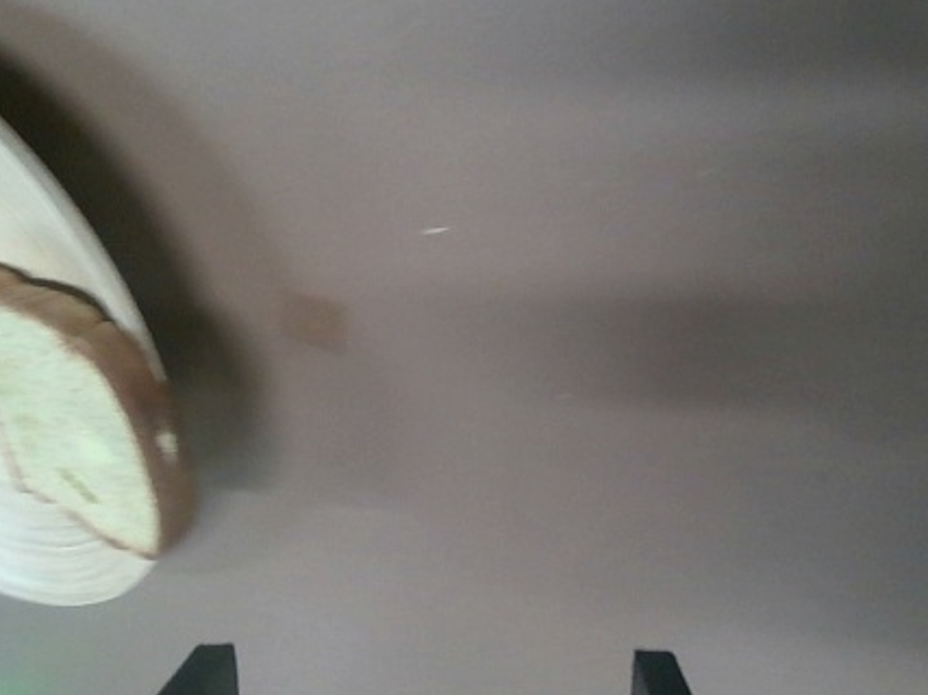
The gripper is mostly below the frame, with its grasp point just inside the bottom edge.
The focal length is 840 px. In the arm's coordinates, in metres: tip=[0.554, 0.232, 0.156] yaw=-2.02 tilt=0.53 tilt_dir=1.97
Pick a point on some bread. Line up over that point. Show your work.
Bread: at (79, 396)
Where the gripper would land: (624, 342)
Gap right in the picture ≈ -0.202 m
Gap up in the picture ≈ -0.033 m
Picture right, in the arm's axes = (cos(yaw), sin(yaw)) = (cos(-2.02), sin(-2.02)) = (-0.434, -0.901)
Picture up, in the arm's axes = (-sin(yaw), cos(yaw)) = (0.901, -0.434)
Move = gap right * picture right + gap up * picture up = -0.202 * (-0.434, -0.901) + (-0.033) * (0.901, -0.434) = (0.058, 0.196) m
Target = tip + move = (0.554, 0.232) + (0.058, 0.196) = (0.612, 0.428) m
Distance to move = sqrt(0.058^2 + 0.196^2) = 0.204 m
Lined up already (within 0.02 m)? 0.204 >= 0.02, so no
